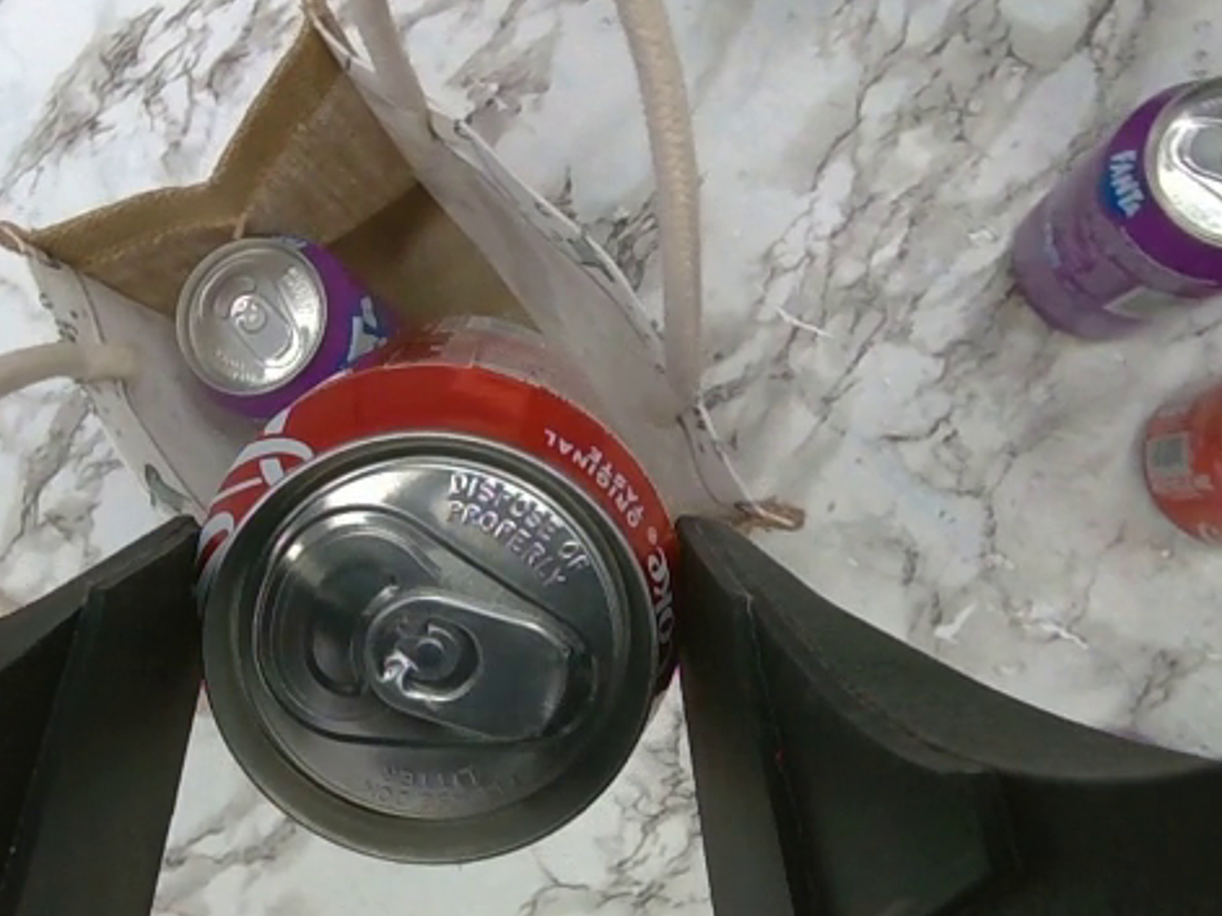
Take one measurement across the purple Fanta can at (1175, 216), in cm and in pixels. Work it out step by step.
True span ≈ 5.9 cm
Endpoints: (1134, 115), (1207, 296)
Apparent span = √((1207 - 1134)² + (296 - 115)²) = 195 px
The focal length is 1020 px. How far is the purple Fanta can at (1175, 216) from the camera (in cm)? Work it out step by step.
Depth = focal length × true span / apparent span = 1020 × 5.9 / 195 = 30.9 cm
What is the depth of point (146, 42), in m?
0.496
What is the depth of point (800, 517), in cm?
26.8
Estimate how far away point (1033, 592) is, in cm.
39.3
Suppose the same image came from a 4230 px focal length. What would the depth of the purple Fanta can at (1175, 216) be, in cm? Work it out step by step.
Depth = focal length × true span / apparent span = 4230 × 5.9 / 195 = 128.0 cm
